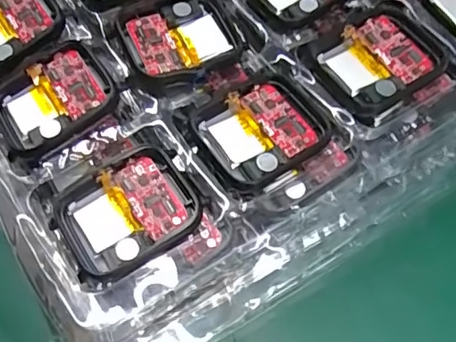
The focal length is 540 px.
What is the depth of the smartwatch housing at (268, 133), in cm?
19.2
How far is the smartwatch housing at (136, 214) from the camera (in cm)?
18.0
